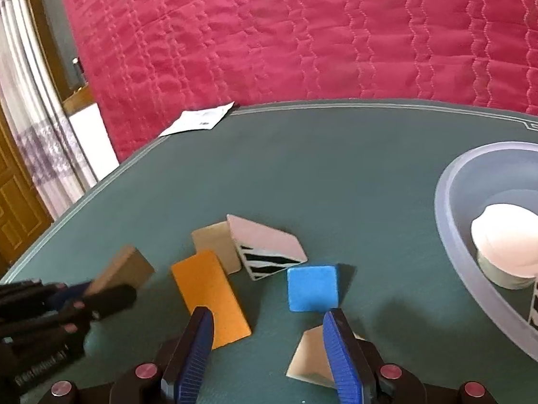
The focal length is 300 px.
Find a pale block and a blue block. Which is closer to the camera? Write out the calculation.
Pale block: at (309, 356), depth: about 14.9 cm
Blue block: at (310, 293), depth: about 17.3 cm
Depths: 14.9 < 17.3
Closer: pale block
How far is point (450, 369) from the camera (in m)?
0.119
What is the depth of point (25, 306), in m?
0.149
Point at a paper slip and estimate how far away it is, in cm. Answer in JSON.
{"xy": [199, 121], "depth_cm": 54.1}
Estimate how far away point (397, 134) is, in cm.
31.4
